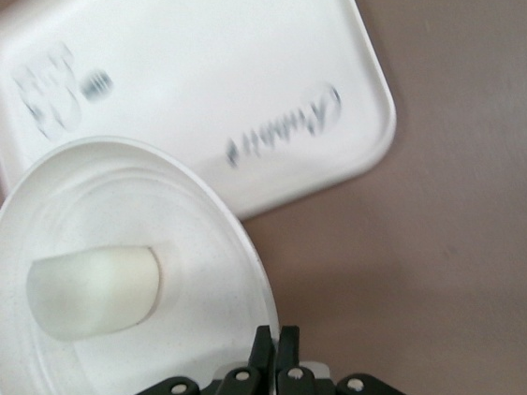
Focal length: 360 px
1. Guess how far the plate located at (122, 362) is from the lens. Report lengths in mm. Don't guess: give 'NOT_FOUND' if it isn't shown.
186 millimetres
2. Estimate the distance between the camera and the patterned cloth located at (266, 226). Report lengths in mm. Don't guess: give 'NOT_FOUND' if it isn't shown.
NOT_FOUND
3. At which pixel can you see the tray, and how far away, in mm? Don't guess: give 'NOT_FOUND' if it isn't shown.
(216, 71), 247 millimetres
